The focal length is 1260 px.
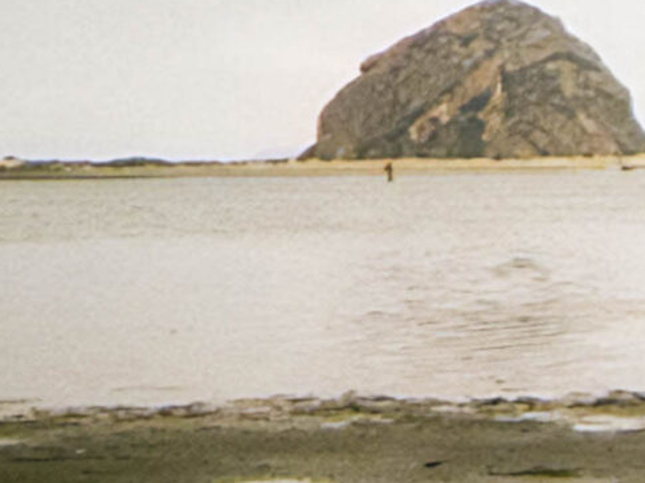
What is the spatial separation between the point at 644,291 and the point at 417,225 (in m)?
41.6

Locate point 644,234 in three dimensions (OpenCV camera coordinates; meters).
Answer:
(13.82, -0.25, 53.13)

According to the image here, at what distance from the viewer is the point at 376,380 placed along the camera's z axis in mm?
16346

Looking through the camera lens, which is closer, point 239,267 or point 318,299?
point 318,299

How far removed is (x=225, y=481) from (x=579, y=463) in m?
2.82

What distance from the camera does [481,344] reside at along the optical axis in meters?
19.5

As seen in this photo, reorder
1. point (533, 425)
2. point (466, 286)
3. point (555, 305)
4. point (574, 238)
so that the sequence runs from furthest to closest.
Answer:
point (574, 238), point (466, 286), point (555, 305), point (533, 425)

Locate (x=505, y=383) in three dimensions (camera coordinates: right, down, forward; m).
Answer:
(2.26, 1.76, 15.54)

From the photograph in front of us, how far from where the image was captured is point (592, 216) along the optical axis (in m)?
76.3

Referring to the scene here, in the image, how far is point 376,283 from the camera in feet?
106

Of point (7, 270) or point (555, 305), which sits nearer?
point (555, 305)

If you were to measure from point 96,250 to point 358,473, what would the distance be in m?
41.5

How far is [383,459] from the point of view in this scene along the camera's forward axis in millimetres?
10599

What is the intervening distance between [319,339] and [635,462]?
37.8ft

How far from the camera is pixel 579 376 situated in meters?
15.8

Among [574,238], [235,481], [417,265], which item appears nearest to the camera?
[235,481]

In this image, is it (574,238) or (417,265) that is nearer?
(417,265)

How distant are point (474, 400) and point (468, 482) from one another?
14.3 feet

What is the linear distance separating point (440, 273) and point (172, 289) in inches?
298

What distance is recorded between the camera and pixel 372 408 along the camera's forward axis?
44.3ft

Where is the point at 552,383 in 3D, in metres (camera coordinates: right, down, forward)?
(2.82, 1.74, 15.29)

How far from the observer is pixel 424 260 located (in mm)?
41027

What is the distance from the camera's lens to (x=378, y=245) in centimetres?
5043
